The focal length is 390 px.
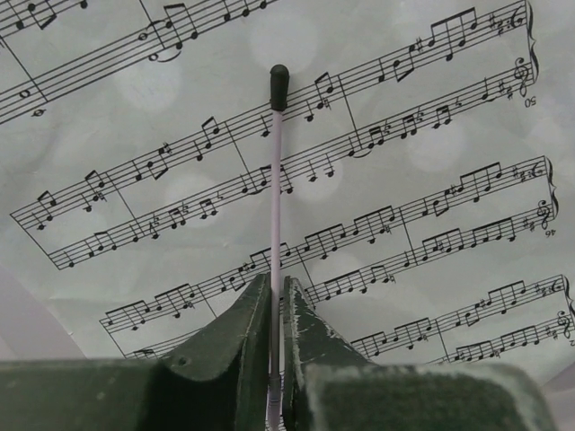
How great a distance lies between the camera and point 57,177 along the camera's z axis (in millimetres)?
129

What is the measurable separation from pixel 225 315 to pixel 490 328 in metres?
0.114

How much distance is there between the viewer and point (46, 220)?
134 mm

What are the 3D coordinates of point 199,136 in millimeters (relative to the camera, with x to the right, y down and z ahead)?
(-29, -25, 126)

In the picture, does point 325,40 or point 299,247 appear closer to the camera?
point 325,40

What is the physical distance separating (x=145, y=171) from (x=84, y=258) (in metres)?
0.041

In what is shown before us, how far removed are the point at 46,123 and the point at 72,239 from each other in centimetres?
4.0

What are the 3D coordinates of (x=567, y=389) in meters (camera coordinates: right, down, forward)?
(0.139, 0.086, 0.184)

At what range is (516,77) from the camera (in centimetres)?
12.2

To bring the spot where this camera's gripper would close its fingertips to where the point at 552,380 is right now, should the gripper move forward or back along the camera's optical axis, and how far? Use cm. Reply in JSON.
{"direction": "forward", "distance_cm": 3.1}

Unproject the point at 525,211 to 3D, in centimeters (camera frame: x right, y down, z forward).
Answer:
(8.7, -0.1, 13.7)

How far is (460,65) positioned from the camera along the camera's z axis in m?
0.119

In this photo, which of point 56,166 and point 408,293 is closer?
point 56,166

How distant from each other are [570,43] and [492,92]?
2.8cm

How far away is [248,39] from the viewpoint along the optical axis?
0.374 feet

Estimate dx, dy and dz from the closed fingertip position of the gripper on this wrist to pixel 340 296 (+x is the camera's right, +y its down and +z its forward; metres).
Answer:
(0.024, 0.006, 0.001)

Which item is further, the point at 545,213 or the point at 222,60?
the point at 545,213

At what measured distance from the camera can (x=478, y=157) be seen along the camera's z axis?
129 mm

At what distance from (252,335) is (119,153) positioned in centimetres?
7.8

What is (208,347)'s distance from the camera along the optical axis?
0.263ft

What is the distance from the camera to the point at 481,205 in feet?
0.445

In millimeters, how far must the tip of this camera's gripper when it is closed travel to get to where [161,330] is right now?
50

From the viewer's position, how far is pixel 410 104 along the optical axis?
4.81 inches

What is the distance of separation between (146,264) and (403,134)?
102 mm

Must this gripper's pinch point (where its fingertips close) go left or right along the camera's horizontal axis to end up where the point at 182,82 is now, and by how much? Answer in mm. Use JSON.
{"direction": "left", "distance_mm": 28}
